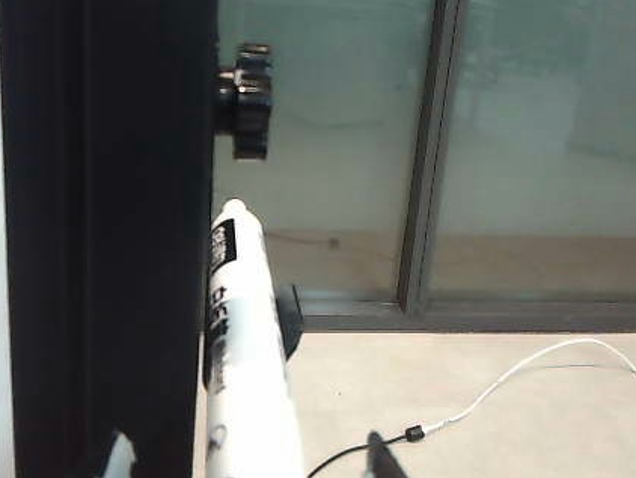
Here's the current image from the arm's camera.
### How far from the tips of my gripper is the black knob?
approx. 5.8 cm

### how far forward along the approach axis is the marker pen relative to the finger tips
approx. 1.9 cm

